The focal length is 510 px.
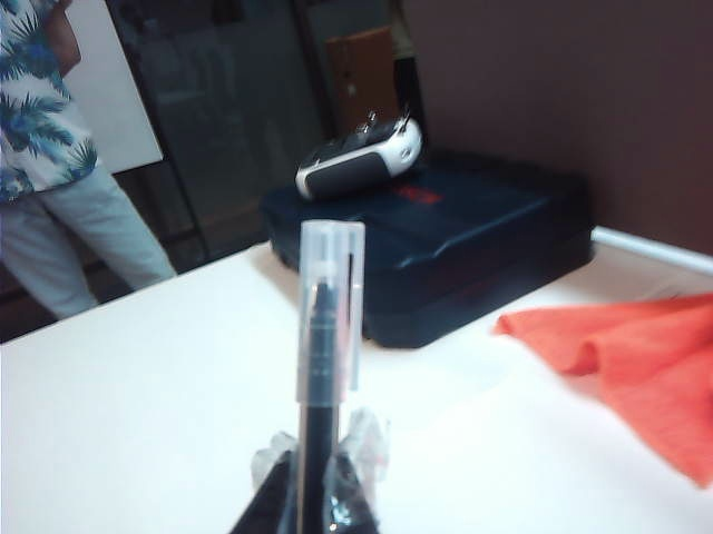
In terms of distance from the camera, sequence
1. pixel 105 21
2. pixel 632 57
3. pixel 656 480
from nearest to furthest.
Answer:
pixel 656 480 → pixel 632 57 → pixel 105 21

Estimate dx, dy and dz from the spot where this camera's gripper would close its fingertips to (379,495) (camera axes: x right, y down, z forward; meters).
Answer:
(0.020, 0.113, 0.236)

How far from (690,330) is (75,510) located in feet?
1.550

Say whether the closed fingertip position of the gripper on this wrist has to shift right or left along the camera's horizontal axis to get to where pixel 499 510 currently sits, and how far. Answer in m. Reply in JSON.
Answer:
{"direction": "right", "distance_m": 0.090}

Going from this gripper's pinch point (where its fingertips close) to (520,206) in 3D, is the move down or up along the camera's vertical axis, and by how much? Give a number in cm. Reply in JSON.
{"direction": "up", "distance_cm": 9.3}

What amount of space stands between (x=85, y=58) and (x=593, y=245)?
2117mm

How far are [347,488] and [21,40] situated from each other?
1.447 meters

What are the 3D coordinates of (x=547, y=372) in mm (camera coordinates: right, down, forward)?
(146, 84, 401)

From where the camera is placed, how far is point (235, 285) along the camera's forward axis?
0.689m

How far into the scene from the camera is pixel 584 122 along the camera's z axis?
1.660 feet

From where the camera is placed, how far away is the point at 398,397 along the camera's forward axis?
1.353 feet

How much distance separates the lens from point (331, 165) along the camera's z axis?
23.67 inches

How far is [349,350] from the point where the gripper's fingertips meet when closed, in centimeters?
2.2

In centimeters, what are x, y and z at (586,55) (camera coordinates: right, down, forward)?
(20.7, -19.5, 47.1)

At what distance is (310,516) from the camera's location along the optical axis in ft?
0.299

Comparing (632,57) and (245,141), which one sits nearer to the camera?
(632,57)

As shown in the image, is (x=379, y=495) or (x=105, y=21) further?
(x=105, y=21)

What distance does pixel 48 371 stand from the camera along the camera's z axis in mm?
590

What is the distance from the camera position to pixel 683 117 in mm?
416

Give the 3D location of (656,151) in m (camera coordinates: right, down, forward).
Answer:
(0.260, -0.101, 0.451)

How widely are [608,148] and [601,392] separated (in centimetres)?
24.9

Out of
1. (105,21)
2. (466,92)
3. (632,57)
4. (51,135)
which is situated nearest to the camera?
(632,57)

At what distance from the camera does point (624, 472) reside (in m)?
0.308

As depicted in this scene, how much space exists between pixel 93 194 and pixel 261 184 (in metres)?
1.399

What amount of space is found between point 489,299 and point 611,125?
20.0cm

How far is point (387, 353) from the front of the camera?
47.0 cm

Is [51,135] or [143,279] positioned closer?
[51,135]
